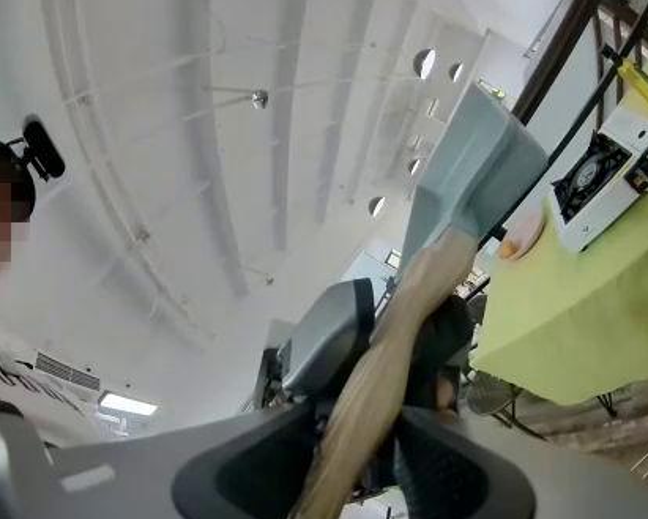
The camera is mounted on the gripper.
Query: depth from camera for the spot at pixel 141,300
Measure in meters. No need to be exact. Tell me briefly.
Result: 2.8 meters.
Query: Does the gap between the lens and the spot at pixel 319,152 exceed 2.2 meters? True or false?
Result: true
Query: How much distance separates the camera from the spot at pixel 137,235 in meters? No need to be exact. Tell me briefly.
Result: 2.3 meters or so.
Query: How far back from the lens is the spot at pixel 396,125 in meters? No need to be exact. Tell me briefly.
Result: It's about 6.2 meters away.
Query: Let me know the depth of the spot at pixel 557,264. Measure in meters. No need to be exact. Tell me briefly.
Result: The spot at pixel 557,264 sits about 0.5 meters away.
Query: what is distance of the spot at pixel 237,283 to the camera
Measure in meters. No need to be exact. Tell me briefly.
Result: Somewhere near 4.6 meters.
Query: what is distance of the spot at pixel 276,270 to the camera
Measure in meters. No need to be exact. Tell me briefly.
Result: Around 5.6 meters.
